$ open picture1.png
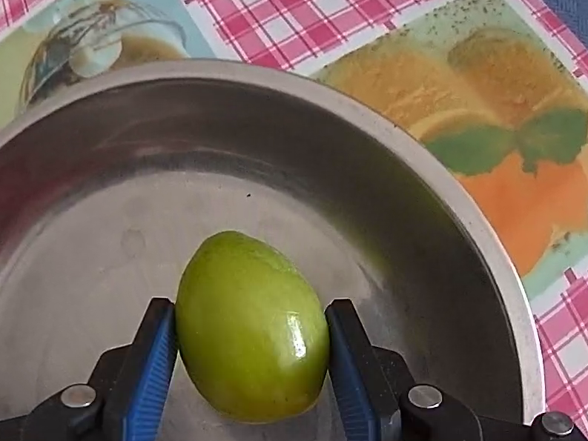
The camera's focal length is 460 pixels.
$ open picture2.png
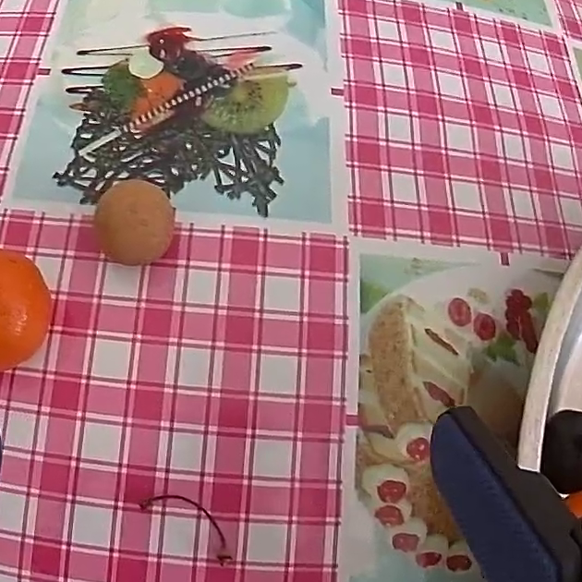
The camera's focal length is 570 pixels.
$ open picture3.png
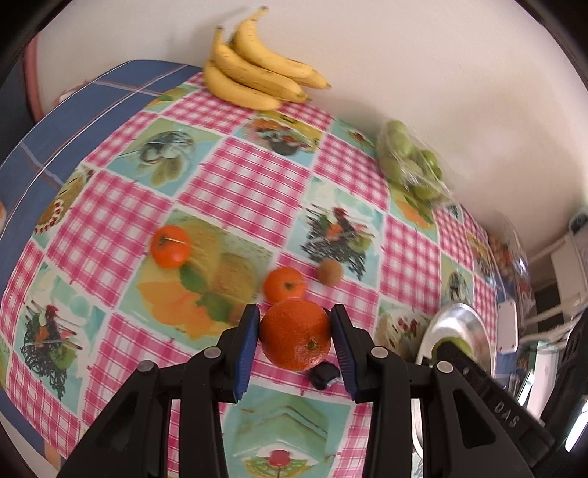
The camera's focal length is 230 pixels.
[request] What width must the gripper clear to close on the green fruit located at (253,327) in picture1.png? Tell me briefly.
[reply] 3.7 cm or so.
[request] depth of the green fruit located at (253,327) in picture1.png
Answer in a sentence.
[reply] It's about 10.1 cm away.
